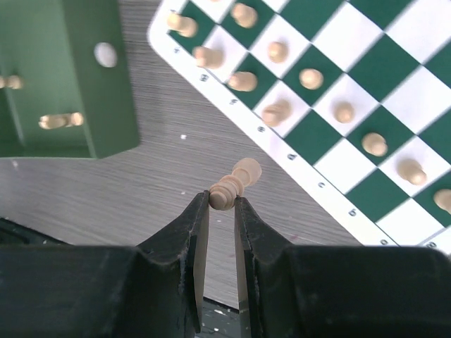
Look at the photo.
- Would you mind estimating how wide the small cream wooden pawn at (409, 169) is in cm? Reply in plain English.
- Around 1.7 cm, I'd say.
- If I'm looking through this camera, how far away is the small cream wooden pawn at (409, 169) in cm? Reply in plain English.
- It's roughly 20.8 cm from the lens.
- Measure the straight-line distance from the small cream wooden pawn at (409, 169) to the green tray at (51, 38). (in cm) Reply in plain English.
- It's about 38.1 cm.
